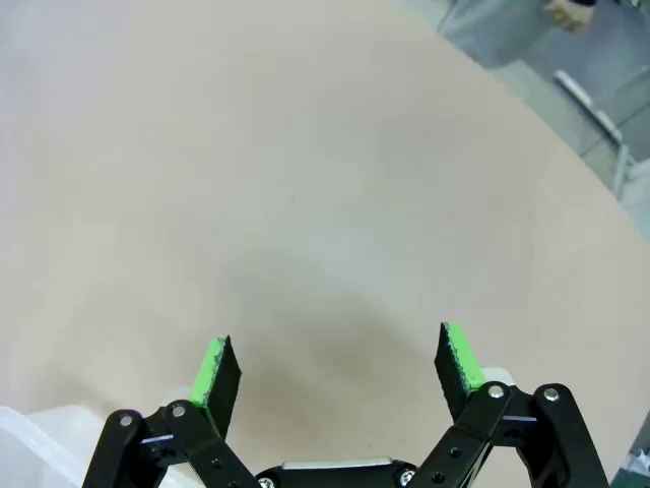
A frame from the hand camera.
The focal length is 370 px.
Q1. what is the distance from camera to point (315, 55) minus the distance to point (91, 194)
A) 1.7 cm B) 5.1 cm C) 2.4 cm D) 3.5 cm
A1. D) 3.5 cm

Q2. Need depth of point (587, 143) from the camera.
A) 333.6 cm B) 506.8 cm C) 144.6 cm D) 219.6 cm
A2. C) 144.6 cm

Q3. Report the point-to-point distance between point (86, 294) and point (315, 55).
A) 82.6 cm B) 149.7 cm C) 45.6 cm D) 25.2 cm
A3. D) 25.2 cm

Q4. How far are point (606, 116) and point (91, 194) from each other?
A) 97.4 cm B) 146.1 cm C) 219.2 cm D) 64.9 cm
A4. C) 219.2 cm

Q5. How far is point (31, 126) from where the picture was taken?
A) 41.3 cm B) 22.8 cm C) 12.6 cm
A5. B) 22.8 cm

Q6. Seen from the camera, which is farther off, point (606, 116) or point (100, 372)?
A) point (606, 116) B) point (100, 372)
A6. A) point (606, 116)

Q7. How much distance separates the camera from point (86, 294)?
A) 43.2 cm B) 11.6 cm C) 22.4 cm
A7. C) 22.4 cm

